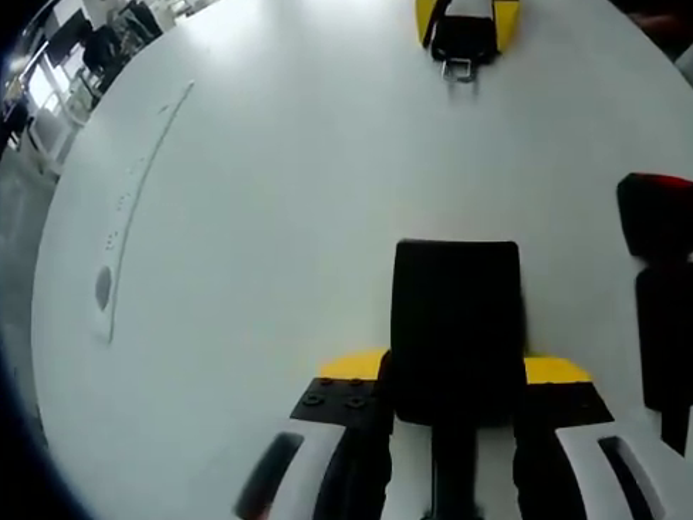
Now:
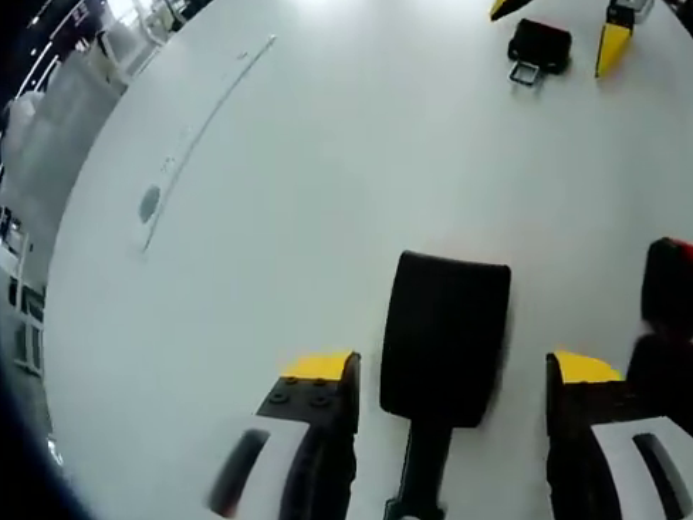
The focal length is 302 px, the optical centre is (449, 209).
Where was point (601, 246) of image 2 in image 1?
[572, 198]
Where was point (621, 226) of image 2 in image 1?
[584, 176]
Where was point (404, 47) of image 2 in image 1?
[324, 62]
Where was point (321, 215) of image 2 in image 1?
[284, 246]
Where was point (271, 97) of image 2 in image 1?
[201, 142]
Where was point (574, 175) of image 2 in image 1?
[525, 141]
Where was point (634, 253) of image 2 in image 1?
[604, 196]
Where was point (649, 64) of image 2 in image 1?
[564, 28]
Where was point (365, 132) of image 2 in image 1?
[307, 151]
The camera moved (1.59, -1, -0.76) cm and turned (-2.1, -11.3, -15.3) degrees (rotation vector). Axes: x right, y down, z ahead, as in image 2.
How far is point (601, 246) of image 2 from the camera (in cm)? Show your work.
Match in image 1: (572, 198)
Lens distortion: too large to triangulate
Estimated depth ≈ 16.0 cm
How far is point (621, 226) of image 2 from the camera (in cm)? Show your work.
Match in image 1: (584, 176)
Lens distortion: too large to triangulate
Estimated depth ≈ 16.4 cm
